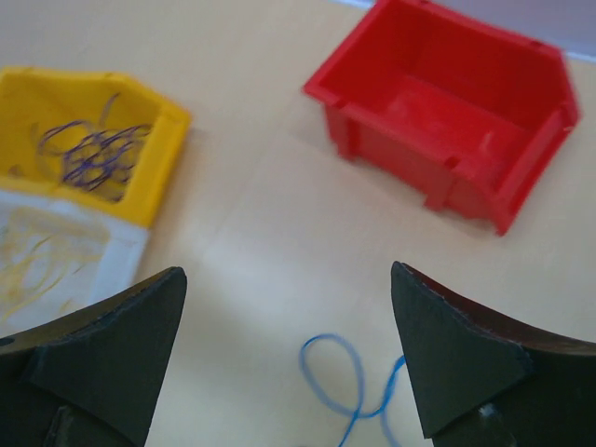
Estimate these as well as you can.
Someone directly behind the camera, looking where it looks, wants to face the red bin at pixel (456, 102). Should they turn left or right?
Right
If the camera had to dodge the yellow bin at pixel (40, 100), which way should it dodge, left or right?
Right
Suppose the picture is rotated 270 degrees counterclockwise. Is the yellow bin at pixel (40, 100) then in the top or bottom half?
Top
